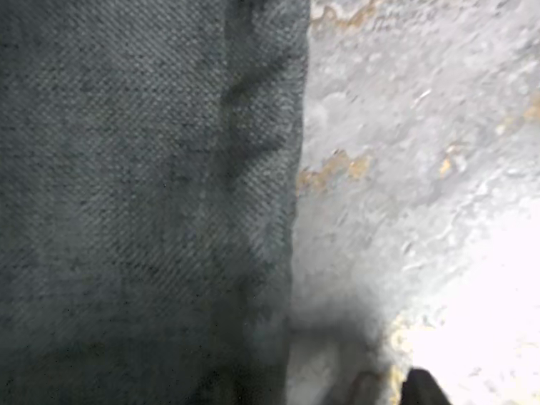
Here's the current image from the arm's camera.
Input: Measure how far pixel [337, 153] and pixel [357, 296] are from each other. Report lengths in mm.
Output: 30
Input: i need the depth for pixel [367, 232]
Report lengths in mm.
Output: 107
Input: What distance is pixel [312, 378] from the camera at, in mm?
Output: 111
Input: Can you tell if pixel [25, 43] is more than 200 millimeters away from the camera? Reply YES or NO.
Output: NO
Input: Distance of pixel [337, 153] from the lens, in mm?
Output: 105
Input: please estimate depth for pixel [324, 29]
Report lengths in mm.
Output: 102
